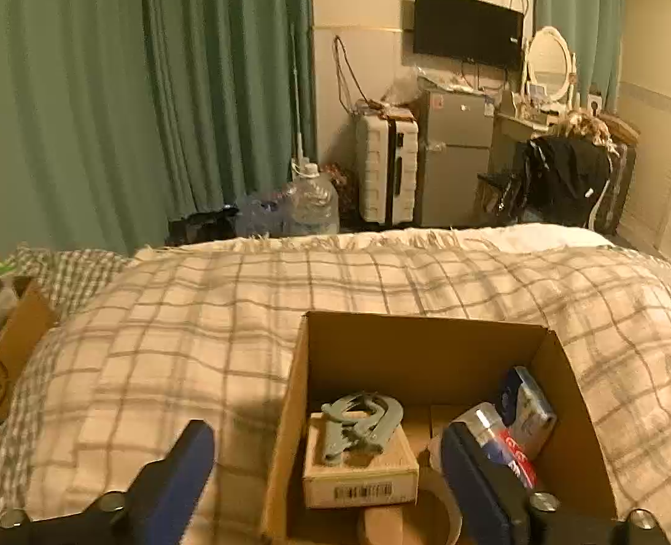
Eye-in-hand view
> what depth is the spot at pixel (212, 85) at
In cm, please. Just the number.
197
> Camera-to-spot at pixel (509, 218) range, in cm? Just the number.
139
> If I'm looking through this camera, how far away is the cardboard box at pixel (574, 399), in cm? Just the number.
23
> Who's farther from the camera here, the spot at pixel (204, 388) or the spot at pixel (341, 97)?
spot at pixel (341, 97)
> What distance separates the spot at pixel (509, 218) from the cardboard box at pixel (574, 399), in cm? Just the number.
130
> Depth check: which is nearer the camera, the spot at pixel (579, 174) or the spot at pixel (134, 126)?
spot at pixel (579, 174)
